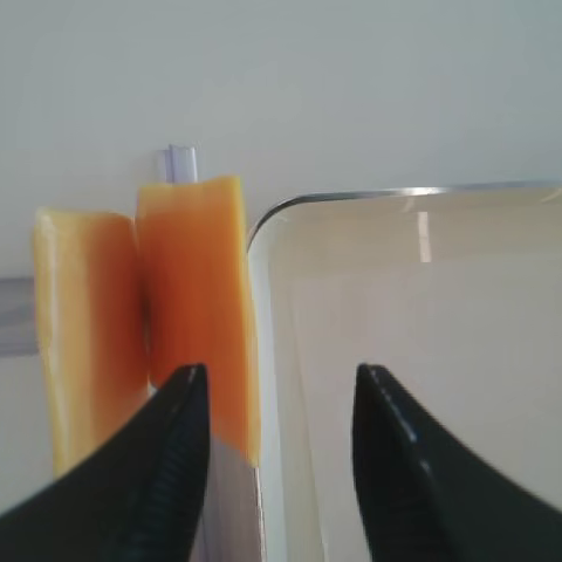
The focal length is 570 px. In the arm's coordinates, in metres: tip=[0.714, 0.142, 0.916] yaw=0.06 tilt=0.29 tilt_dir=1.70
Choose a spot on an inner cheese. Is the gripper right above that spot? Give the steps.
Inner cheese: pixel (197, 294)
Where the gripper would land: (284, 296)
Error right in the image: about -0.027 m
Error up in the image: about 0.012 m
Image right, in the arm's axes = (cos(yaw), sin(yaw)) = (cos(0.06), sin(0.06)) = (0.998, 0.060)
Image up, in the arm's axes = (-sin(yaw), cos(yaw)) = (-0.060, 0.998)
Move = error right * image right + error up * image up = -0.027 * (0.998, 0.060) + 0.012 * (-0.060, 0.998) = (-0.028, 0.010) m
New position = tip + move = (0.714, 0.142) + (-0.028, 0.010) = (0.686, 0.152) m
Length of the move = sqrt((-0.028)^2 + 0.010^2) = 0.030 m
Lined up (within 0.02 m)? 0.030 >= 0.02, so no
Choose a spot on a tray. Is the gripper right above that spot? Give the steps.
Tray: pixel (465, 329)
Where the gripper would land: (284, 296)
Error right in the image: about 0.078 m
Error up in the image: about -0.015 m
Image right, in the arm's axes = (cos(yaw), sin(yaw)) = (cos(0.06), sin(0.06)) = (0.998, 0.060)
Image up, in the arm's axes = (-sin(yaw), cos(yaw)) = (-0.060, 0.998)
Move = error right * image right + error up * image up = 0.078 * (0.998, 0.060) + (-0.015) * (-0.060, 0.998) = (0.079, -0.010) m
New position = tip + move = (0.714, 0.142) + (0.079, -0.010) = (0.793, 0.132) m
Length of the move = sqrt(0.079^2 + (-0.010)^2) = 0.080 m
Lined up (within 0.02 m)? 0.080 >= 0.02, so no
